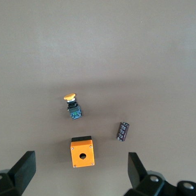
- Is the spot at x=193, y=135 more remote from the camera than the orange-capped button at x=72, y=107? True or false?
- true
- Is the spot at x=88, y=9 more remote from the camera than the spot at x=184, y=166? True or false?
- false
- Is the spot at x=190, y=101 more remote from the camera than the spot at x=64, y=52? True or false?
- true
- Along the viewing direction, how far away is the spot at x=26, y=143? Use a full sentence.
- The image puts the spot at x=26, y=143 at a depth of 54.5 centimetres.
